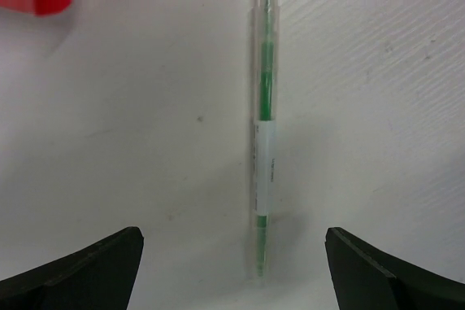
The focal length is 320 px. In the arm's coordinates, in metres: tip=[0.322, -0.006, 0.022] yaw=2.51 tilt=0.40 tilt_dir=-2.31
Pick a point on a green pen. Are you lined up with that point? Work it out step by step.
Green pen: at (267, 45)
Going straight down, the gripper lands at: (232, 210)
Gap right in the image ≈ 0.017 m
Gap up in the image ≈ 0.080 m
Image right, in the arm's axes = (cos(yaw), sin(yaw)) = (cos(2.51), sin(2.51)) = (-0.807, 0.590)
Image up, in the arm's axes = (-sin(yaw), cos(yaw)) = (-0.590, -0.807)
Move = gap right * image right + gap up * image up = 0.017 * (-0.807, 0.590) + 0.080 * (-0.590, -0.807) = (-0.061, -0.055) m
Goal = tip + move = (0.322, -0.006) + (-0.061, -0.055) = (0.261, -0.061) m
Distance to move = sqrt((-0.061)^2 + (-0.055)^2) = 0.082 m
Lined up (within 0.02 m)? 0.082 >= 0.02, so no
